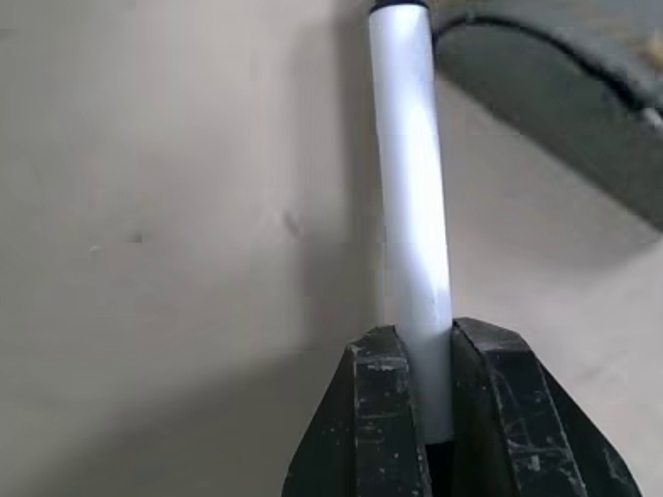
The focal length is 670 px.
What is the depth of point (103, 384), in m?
0.106
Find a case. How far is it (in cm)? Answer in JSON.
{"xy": [660, 49], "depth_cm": 9.0}
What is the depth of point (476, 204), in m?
0.118
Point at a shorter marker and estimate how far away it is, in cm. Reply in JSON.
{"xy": [409, 203], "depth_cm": 9.7}
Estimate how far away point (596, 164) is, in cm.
11.2
